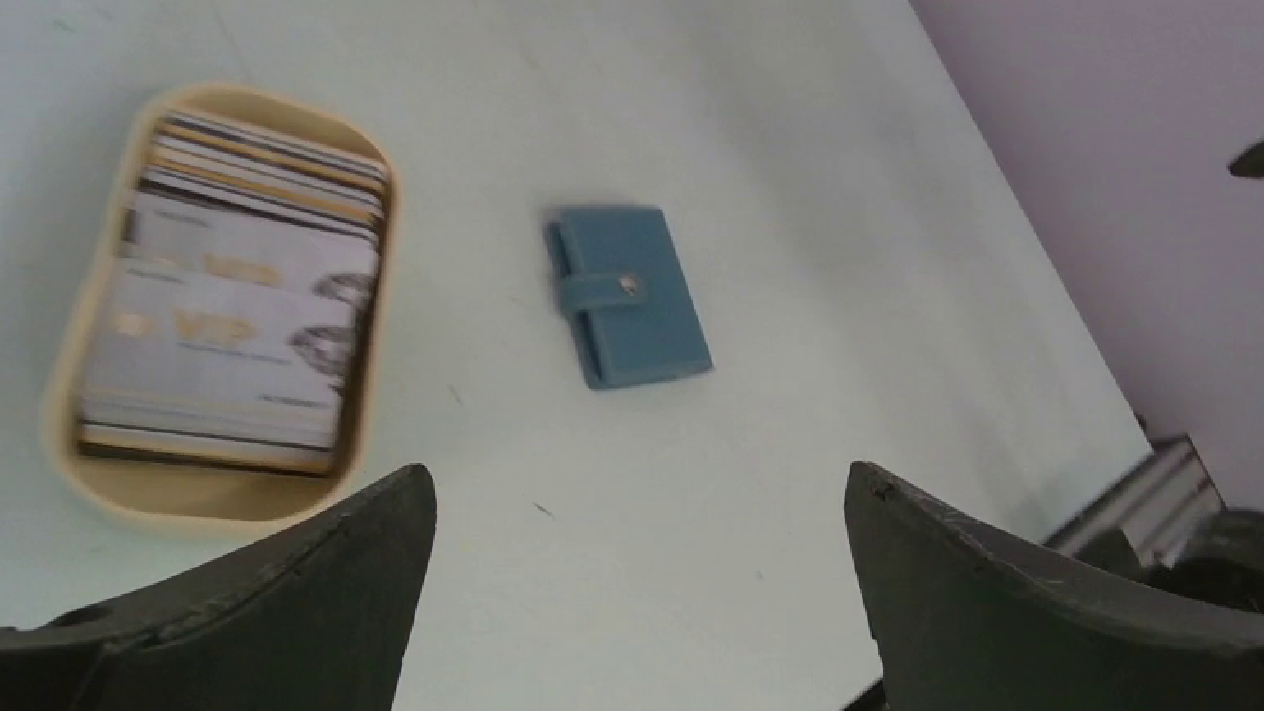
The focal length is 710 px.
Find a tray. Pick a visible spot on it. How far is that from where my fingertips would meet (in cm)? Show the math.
Where the fingertips would meet: at (638, 481), depth ≈ 14.9 cm
Tray: at (58, 394), depth ≈ 24.0 cm
Ahead = object depth − fingertip depth = 24.0 − 14.9 = 9.1 cm
Right of the fingertips ≈ -20.0 cm
Down from the fingertips ≈ -1.8 cm
Straight-line distance = √(ahead² + right² + down²) = √(9.1² + (-20.0)² + (-1.8)²) = 22.0 cm
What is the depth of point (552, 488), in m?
0.357
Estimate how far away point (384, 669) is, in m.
0.120
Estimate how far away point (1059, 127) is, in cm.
72.1
